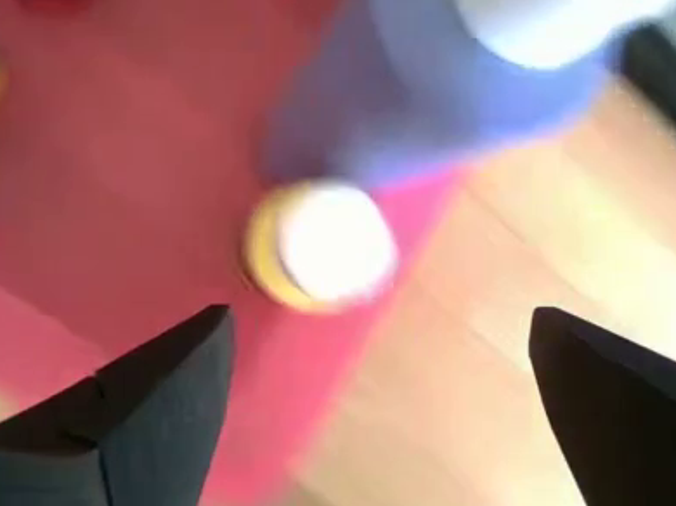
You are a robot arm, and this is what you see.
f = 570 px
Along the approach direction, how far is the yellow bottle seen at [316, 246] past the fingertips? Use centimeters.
2.2

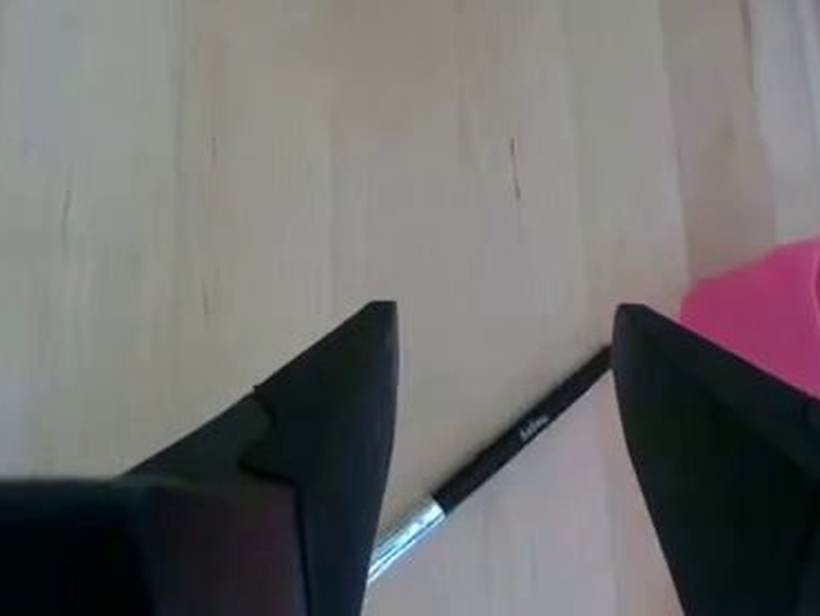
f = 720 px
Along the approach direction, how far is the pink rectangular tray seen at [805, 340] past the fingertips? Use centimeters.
8.7

